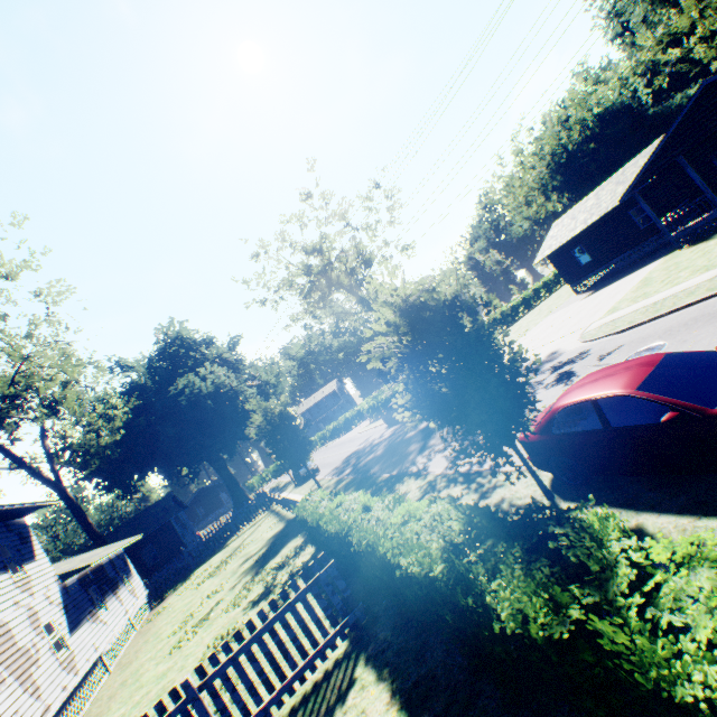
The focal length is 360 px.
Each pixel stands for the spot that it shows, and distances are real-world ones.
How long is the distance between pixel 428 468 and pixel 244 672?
8.95 m

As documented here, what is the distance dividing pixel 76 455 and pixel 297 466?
912 inches

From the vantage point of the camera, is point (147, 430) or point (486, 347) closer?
point (486, 347)

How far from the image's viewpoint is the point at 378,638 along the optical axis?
21.7 ft

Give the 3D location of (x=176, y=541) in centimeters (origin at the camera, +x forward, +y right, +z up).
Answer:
(3209, -1630, -1640)

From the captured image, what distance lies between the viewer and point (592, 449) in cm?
615

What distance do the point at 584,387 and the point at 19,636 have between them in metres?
19.1

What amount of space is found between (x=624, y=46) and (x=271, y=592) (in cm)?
7530

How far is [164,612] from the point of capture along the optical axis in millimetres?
20672

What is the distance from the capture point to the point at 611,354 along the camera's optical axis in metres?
12.5

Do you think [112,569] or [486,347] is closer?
[486,347]

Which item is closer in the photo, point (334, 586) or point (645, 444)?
point (645, 444)

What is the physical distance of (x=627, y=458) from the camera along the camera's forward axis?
5.70 m

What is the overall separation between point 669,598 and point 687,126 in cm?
2583

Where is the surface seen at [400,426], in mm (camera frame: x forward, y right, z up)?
(27875, 3267, -5270)

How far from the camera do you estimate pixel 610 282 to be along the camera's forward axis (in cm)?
2675

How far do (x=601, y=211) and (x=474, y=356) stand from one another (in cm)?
2866

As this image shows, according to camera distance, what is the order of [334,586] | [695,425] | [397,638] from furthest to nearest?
[334,586], [397,638], [695,425]

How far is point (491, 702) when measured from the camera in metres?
4.23

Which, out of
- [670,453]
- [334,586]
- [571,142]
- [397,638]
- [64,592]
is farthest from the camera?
[571,142]

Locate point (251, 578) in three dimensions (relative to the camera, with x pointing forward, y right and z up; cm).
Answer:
(1541, -460, -946)

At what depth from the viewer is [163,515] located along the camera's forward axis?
32.5m

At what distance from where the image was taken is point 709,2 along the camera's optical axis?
37938mm
